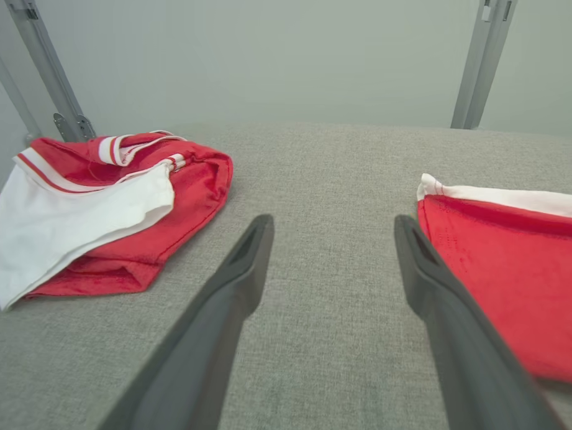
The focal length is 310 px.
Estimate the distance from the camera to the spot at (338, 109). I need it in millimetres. 699 mm.
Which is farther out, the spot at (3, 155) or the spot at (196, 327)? The spot at (3, 155).
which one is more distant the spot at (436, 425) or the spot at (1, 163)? The spot at (1, 163).
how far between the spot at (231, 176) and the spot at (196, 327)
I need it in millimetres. 213 mm.
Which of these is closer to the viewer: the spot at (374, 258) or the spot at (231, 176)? The spot at (374, 258).
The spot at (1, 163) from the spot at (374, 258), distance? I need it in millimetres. 876 mm.
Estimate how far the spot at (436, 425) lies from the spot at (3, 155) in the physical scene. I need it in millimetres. 945 mm.
